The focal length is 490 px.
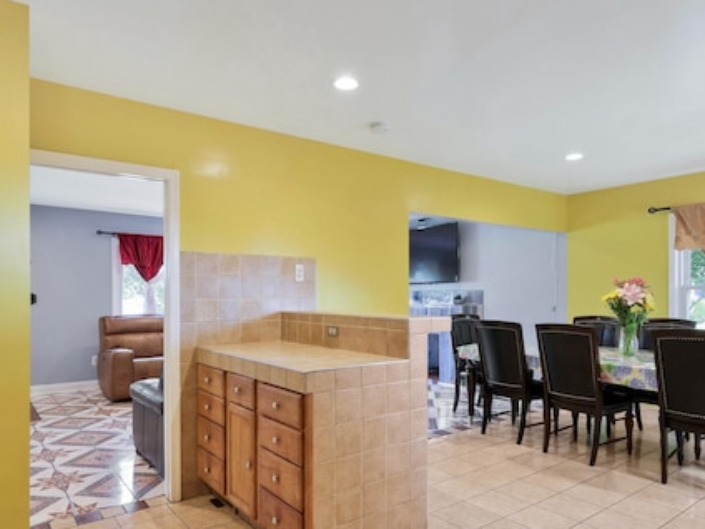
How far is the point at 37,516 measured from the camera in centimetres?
268

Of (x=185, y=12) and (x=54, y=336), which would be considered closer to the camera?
(x=185, y=12)

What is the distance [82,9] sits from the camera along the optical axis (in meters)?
2.15

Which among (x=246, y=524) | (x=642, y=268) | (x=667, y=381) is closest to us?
(x=246, y=524)

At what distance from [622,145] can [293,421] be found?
11.8ft

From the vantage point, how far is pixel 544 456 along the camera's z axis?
3587 millimetres

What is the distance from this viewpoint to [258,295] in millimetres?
3356

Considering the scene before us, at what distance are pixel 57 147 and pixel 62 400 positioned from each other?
4.30 meters

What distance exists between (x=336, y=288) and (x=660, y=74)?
244 cm

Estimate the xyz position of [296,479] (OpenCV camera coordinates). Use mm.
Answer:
(-241, 932, 2047)

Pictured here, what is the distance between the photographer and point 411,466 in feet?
7.49

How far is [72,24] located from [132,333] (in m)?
4.79

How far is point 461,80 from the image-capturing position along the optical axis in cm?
286

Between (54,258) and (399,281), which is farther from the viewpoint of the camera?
(54,258)

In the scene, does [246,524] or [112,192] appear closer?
[246,524]

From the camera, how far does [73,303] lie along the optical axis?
6.54 metres

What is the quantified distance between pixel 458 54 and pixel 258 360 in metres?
1.84

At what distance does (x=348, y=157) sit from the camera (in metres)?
4.00

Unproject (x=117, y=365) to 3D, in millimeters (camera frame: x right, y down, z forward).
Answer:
(-2778, 1197, 5683)

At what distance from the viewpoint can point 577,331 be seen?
11.2ft

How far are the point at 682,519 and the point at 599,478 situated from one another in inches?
24.3

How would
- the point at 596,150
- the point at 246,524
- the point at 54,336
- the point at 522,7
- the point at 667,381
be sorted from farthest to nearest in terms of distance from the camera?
the point at 54,336 → the point at 596,150 → the point at 667,381 → the point at 246,524 → the point at 522,7

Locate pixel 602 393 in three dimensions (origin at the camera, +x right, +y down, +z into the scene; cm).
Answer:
(178, 93, 345)
